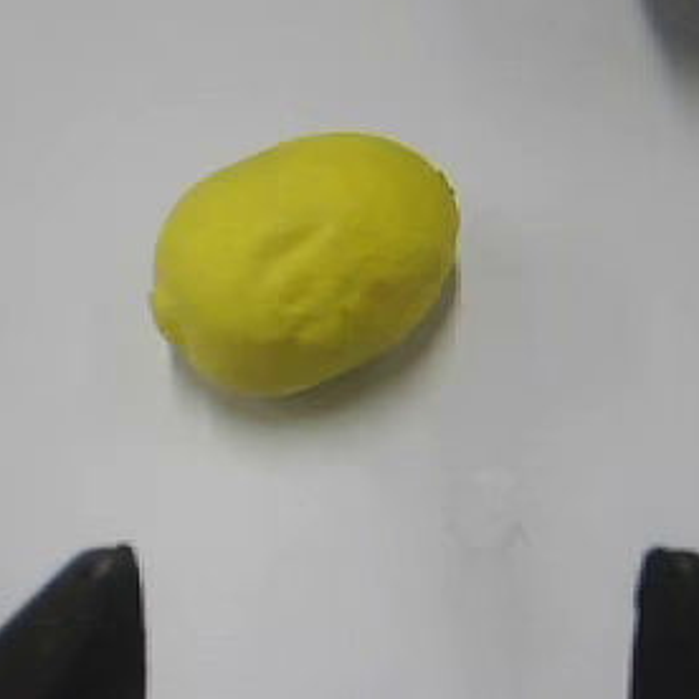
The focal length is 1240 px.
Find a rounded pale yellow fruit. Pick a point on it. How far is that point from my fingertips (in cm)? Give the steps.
Where the fingertips would meet: at (390, 645), depth ≈ 12.0 cm
Rounded pale yellow fruit: at (305, 257), depth ≈ 30.4 cm
Ahead = object depth − fingertip depth = 30.4 − 12.0 = 18.4 cm
Right of the fingertips ≈ -1.7 cm
Down from the fingertips ≈ -4.5 cm
Straight-line distance = √(ahead² + right² + down²) = √(18.4² + (-1.7)² + (-4.5)²) = 19.0 cm
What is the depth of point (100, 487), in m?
0.339
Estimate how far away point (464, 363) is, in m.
0.355
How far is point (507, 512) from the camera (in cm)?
33.7
